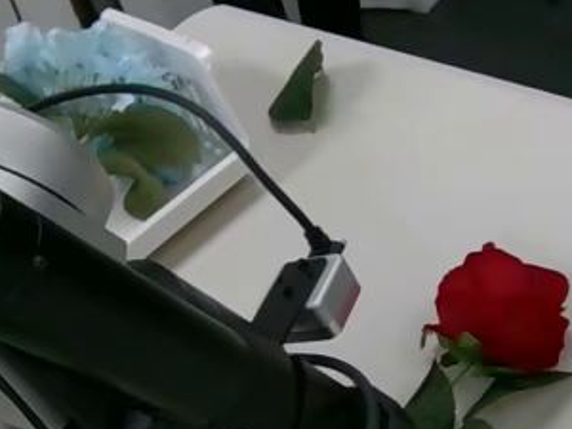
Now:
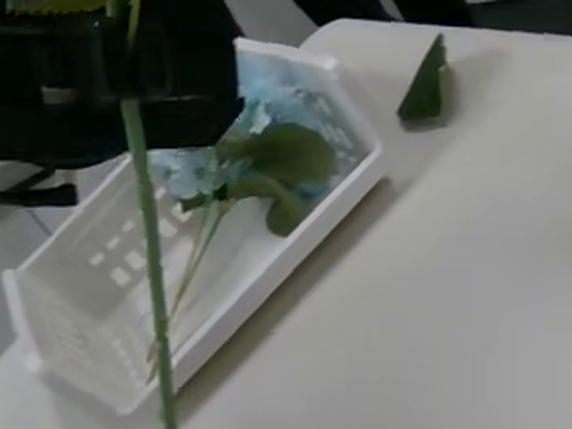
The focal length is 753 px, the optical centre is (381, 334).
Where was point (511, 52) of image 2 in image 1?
[384, 69]
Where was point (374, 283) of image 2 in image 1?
[227, 278]
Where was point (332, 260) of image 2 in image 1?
[187, 250]
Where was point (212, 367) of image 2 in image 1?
hidden
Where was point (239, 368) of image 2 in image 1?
hidden
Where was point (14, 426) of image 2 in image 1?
out of view
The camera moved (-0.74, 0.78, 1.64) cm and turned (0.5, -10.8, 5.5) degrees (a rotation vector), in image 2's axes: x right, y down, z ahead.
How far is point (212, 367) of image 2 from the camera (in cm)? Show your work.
Same point in image 1: hidden, so can't triangulate
Depth by eye ≈ 68.3 cm
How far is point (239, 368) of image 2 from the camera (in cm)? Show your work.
Same point in image 1: hidden, so can't triangulate
Depth by eye ≈ 65.7 cm
